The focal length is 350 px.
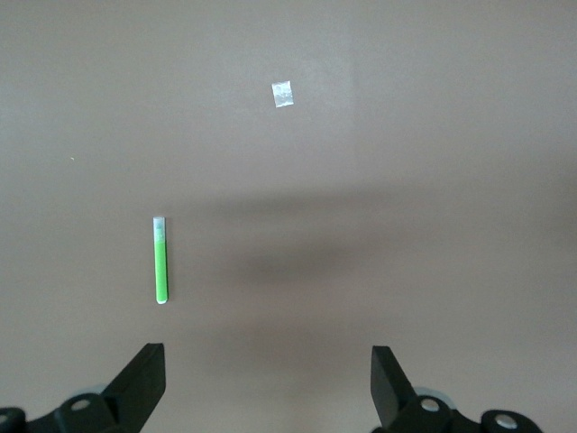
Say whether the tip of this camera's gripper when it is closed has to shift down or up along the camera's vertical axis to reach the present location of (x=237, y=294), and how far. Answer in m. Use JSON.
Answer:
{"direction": "down", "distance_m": 0.049}

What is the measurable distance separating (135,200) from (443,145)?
433 millimetres

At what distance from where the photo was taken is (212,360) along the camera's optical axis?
55.4 centimetres

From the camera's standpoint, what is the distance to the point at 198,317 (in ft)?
1.763

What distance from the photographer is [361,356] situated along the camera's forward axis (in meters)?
0.543

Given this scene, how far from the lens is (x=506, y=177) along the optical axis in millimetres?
473

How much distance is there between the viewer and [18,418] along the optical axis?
0.317ft

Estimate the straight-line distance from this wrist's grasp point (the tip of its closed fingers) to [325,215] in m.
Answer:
0.341

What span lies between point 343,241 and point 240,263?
15.3 centimetres

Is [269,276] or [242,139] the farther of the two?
[269,276]

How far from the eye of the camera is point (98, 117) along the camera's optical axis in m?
0.472

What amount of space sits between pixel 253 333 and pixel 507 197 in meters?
0.417

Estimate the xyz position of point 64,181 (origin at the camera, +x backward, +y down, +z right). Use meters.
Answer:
(-0.493, -0.055, -0.323)

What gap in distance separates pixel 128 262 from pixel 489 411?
51.6cm

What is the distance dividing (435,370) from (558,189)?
0.318 m

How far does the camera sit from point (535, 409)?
1.814 ft

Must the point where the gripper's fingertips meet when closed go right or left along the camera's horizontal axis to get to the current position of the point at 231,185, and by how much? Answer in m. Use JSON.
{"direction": "left", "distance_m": 0.073}

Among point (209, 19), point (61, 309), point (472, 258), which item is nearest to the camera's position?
point (209, 19)

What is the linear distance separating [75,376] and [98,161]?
360 mm

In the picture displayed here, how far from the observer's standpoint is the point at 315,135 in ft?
1.538

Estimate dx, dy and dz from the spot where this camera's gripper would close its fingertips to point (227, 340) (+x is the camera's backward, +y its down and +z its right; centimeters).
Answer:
(-38.0, 12.5, -8.9)

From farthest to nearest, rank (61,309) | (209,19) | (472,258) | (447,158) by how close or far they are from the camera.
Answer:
1. (61,309)
2. (472,258)
3. (447,158)
4. (209,19)

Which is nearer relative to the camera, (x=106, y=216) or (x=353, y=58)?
(x=353, y=58)

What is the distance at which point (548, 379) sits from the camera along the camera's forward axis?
540mm

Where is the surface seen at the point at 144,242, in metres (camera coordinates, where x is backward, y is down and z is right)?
(-0.511, 0.032, -0.215)

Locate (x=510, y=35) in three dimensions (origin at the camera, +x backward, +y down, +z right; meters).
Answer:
(-0.432, -0.230, 0.274)

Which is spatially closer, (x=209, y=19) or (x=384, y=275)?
(x=209, y=19)
